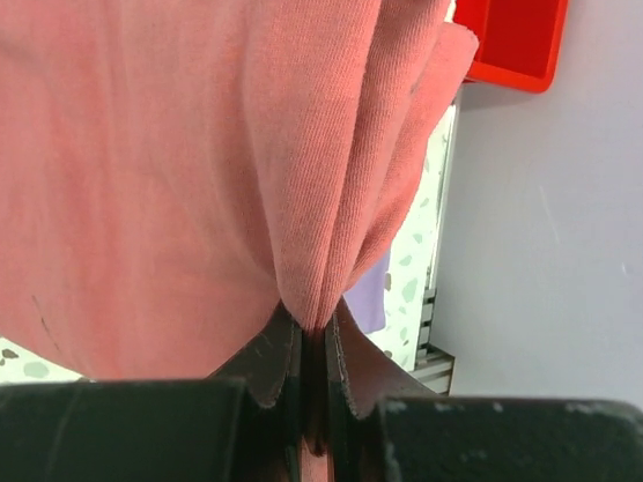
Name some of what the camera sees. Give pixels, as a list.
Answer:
- dusty red t-shirt (170, 135)

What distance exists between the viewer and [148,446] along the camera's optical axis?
30 millimetres

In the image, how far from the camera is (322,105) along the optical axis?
102 mm

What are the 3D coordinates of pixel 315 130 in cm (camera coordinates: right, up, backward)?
(-0.1, 2.5, -10.3)

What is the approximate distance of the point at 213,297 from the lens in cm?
16.1

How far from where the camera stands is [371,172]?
4.48 inches

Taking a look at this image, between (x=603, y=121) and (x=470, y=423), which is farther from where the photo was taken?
(x=603, y=121)

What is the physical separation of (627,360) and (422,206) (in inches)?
9.05

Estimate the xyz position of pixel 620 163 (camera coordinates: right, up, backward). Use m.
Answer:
(0.257, 0.067, -0.391)

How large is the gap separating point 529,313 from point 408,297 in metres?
0.123

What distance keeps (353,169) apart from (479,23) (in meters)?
0.431

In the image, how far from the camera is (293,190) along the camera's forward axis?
0.350ft

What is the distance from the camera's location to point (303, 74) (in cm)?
10.4

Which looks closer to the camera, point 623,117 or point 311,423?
point 311,423

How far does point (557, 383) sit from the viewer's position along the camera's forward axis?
447 mm

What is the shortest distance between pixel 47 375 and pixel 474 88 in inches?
19.11

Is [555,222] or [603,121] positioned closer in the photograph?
[603,121]

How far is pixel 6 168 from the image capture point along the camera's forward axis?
0.240m
